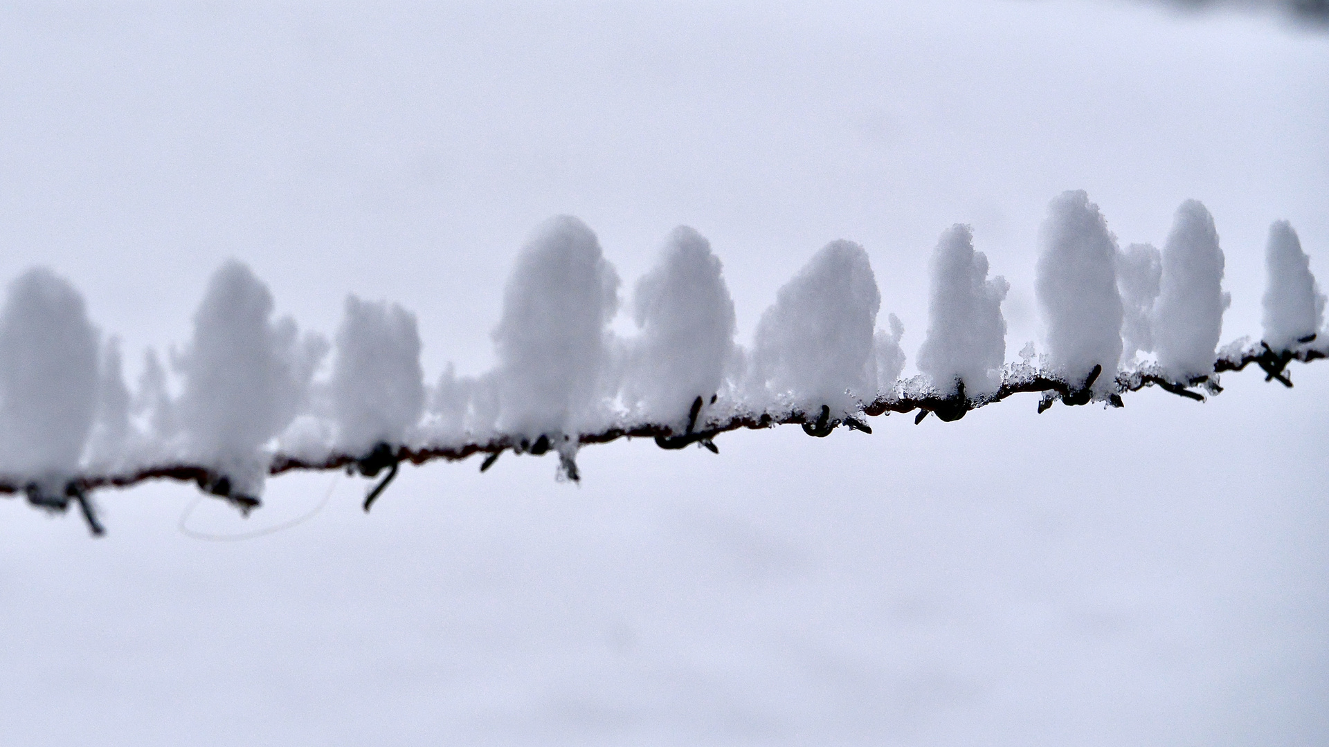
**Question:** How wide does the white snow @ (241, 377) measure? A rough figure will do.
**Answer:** 0.04 m.

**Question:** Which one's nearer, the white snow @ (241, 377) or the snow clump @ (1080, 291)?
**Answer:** The white snow.

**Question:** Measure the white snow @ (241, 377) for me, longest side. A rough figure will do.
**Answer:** 0.06 m.

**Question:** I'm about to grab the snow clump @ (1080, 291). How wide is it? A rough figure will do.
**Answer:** 0.03 m.

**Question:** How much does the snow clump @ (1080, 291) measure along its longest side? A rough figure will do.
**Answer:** 0.08 m.

